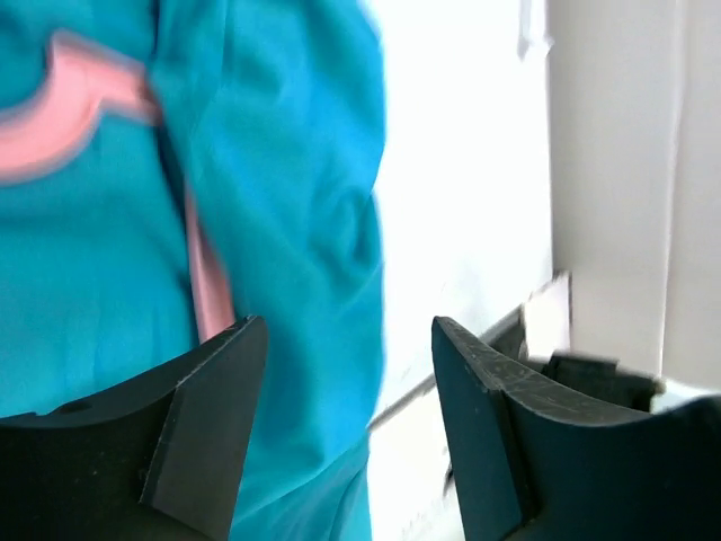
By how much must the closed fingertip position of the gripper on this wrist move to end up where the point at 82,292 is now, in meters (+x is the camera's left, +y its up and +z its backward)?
(0.097, 0.010, -0.010)

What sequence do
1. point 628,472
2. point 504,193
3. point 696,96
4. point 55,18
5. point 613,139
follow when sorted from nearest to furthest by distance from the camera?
point 628,472 → point 55,18 → point 504,193 → point 696,96 → point 613,139

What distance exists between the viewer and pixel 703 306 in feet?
1.942

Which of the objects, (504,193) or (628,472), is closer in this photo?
(628,472)

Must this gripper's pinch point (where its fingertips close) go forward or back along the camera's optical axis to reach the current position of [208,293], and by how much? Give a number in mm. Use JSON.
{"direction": "forward", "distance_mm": 52}

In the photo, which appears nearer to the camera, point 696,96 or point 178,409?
point 178,409

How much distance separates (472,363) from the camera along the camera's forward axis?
98mm

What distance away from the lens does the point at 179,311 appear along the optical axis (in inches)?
7.67

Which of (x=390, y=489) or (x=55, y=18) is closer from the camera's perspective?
(x=55, y=18)

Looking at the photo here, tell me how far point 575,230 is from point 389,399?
0.467m

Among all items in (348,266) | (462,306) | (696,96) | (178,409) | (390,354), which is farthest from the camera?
(696,96)

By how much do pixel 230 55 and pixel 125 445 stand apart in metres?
0.179

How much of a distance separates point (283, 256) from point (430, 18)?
26.4cm

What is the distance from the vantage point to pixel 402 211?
1.143 ft

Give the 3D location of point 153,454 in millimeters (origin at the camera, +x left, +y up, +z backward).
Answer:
(34, -29, -70)

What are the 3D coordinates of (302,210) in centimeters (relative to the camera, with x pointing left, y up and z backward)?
(3.4, 3.8, -24.9)

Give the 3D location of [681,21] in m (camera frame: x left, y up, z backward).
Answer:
(-0.387, 0.311, -0.533)

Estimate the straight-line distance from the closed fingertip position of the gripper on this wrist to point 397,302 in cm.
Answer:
20.2

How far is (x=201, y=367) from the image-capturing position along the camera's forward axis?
0.097 metres

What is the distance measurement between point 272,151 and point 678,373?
67.9cm

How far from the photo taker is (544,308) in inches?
24.19

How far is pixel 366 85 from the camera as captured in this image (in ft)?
0.890

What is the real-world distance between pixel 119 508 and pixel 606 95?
705 millimetres

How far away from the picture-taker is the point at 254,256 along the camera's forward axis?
0.218 m

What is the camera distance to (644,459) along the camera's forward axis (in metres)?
0.042

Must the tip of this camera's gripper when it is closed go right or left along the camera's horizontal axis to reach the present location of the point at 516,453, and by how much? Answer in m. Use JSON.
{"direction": "right", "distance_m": 0.029}

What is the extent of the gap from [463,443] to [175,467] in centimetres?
6.2
